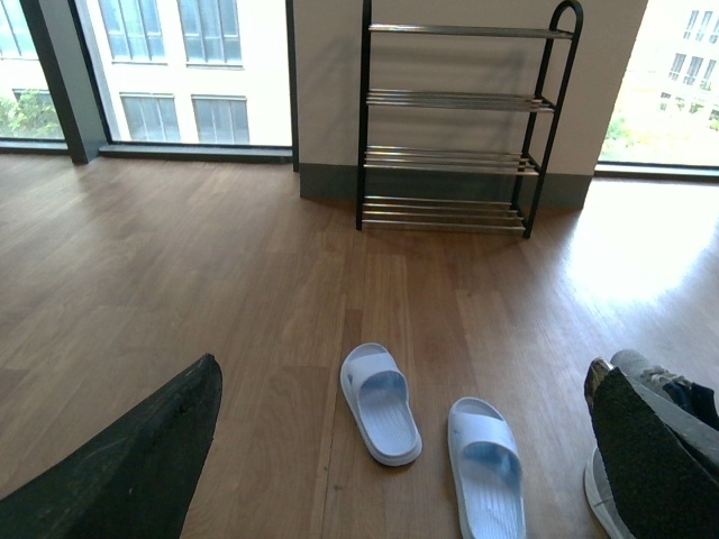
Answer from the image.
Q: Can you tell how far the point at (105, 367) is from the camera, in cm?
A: Close to 79.8cm.
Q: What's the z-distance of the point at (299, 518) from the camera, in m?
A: Close to 0.584m.
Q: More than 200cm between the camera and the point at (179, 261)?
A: No
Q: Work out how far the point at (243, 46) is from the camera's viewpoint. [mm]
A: Somewhere near 1914mm.
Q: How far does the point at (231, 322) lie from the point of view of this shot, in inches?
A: Roughly 35.7in from the viewpoint.
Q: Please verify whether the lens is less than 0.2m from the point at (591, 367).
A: Yes
